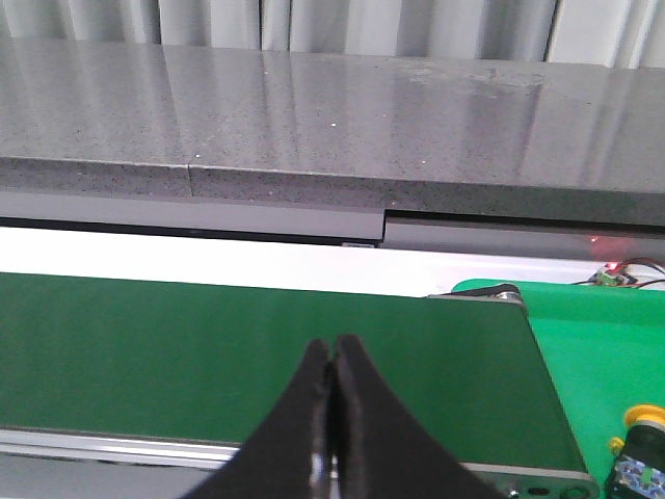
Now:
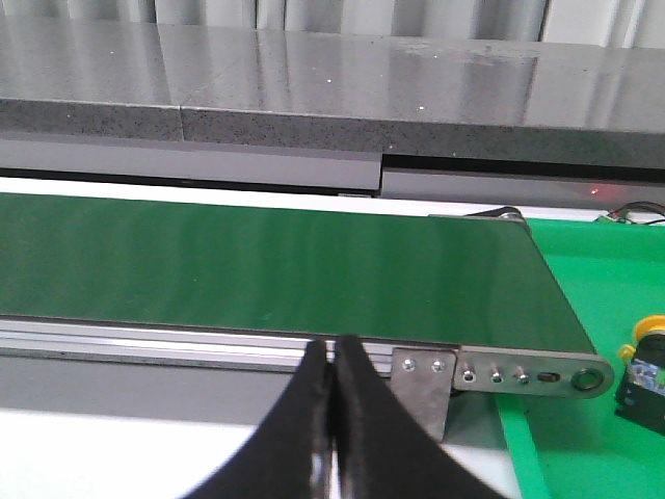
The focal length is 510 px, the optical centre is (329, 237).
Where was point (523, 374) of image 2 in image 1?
[513, 490]
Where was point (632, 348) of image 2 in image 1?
[621, 442]
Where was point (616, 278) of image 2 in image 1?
[611, 345]
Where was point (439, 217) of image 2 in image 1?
[437, 299]
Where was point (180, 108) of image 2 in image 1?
[188, 167]
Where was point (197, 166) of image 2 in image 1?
[205, 218]
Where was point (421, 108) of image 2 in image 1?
[423, 162]
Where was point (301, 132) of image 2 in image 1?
[306, 189]
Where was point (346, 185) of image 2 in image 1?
[350, 235]
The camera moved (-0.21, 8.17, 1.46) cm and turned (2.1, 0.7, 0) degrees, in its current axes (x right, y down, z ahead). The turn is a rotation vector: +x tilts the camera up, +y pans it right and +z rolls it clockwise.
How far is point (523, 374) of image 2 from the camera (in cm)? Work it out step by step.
In image 1: (513, 490)
Lens distortion: small
Corrected for the turn = (513, 490) rotated by (-2.1, -0.7, 0) degrees = (509, 513)
Shift in y = 513 − 374 = 139 px
Pixels from centre = 513 − 237 = 276 px
Depth = (focal length × move down − pixels from centre × move ahead) / shift = (510 × 8.17 − 276 × 1.46) / 139 = (4166.7 − 402.96) / 139 = 3763.74 / 139 = 27.1 cm
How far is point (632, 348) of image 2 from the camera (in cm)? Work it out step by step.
In image 1: (621, 442)
Lens distortion: small
Corrected for the turn = (621, 442) rotated by (-2.1, -0.7, 0) degrees = (617, 463)
Shift in y = 463 − 348 = 115 px
Pixels from centre = 463 − 237 = 226 px
Depth = (focal length × move down − pixels from centre × move ahead) / shift = (510 × 8.17 − 226 × 1.46) / 115 = (4166.7 − 329.96) / 115 = 3836.74 / 115 = 33.4 cm
